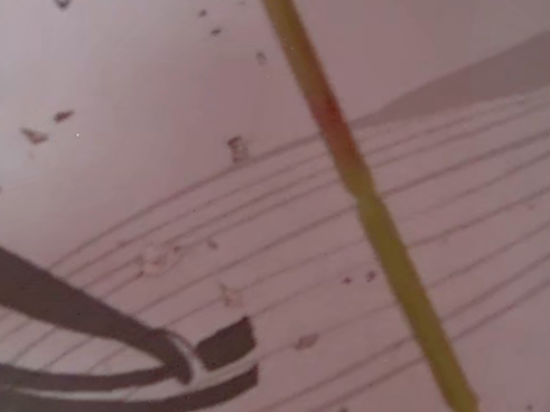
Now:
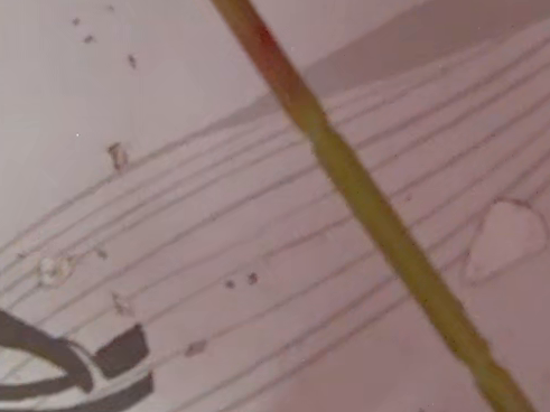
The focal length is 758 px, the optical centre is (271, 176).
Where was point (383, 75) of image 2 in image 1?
[514, 91]
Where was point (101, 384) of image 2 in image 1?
[201, 376]
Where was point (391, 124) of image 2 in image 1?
[518, 138]
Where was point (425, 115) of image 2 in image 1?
out of view
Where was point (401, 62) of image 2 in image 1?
[532, 80]
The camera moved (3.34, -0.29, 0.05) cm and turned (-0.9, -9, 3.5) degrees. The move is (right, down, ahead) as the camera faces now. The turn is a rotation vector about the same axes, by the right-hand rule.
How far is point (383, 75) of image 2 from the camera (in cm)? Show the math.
In image 1: (514, 91)
Lens distortion: small, but non-square pixels can throw off triangulation
Estimated depth ≈ 9.4 cm
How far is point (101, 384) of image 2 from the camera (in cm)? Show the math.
In image 1: (201, 376)
Lens distortion: small, but non-square pixels can throw off triangulation
Estimated depth ≈ 11.0 cm
